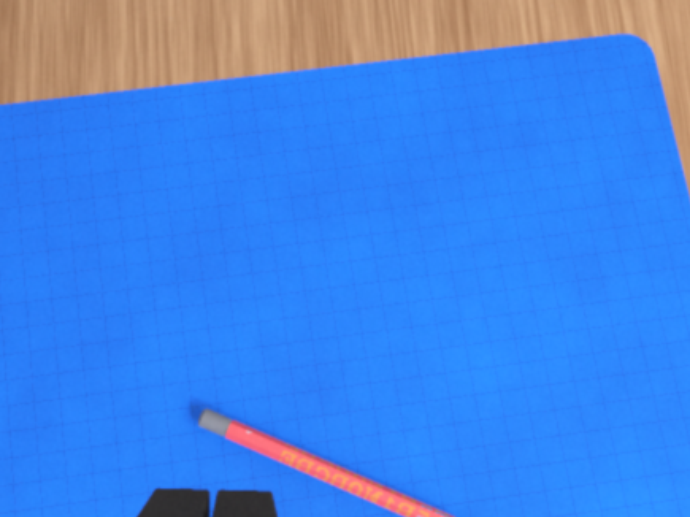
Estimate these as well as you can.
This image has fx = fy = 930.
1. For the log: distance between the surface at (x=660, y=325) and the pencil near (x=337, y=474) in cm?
13.8cm
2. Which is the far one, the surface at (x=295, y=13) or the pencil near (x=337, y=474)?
the surface at (x=295, y=13)
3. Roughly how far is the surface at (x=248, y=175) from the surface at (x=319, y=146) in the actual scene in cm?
3.1cm
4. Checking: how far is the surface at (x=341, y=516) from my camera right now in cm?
33.2cm
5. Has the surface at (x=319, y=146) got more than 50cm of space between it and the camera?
no
